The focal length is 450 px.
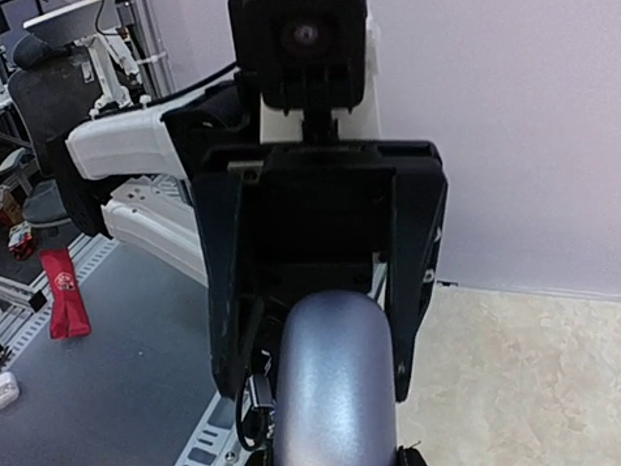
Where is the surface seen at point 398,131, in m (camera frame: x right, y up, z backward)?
(0.099, 0.115, -0.488)

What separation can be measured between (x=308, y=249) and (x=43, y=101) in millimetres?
2178

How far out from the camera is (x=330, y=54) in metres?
0.129

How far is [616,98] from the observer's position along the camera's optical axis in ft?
1.202

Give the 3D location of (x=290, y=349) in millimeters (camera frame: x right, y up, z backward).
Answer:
(-5, -26, -97)

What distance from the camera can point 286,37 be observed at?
0.407 ft

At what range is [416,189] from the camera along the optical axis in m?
0.154

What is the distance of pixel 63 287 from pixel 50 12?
1.629 feet

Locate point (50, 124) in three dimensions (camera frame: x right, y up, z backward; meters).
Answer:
(-1.269, 0.528, -1.876)

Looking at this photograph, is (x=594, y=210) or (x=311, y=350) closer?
(x=311, y=350)

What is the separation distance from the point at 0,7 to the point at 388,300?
3.683m

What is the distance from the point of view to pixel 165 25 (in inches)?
20.47

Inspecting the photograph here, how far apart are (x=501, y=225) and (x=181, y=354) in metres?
0.415

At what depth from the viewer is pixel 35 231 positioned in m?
2.410

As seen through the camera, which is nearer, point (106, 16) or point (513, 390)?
point (513, 390)

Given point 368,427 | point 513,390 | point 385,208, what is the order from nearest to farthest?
point 368,427, point 385,208, point 513,390

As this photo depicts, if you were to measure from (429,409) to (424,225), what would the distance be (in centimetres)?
31.9

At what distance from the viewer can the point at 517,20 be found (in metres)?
0.367

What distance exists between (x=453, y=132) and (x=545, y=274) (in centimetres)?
21.9

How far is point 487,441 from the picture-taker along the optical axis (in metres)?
0.358

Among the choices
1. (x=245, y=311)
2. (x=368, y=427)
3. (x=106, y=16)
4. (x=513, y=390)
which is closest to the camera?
(x=368, y=427)

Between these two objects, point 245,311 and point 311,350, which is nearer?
point 311,350

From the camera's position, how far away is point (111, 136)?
359 millimetres
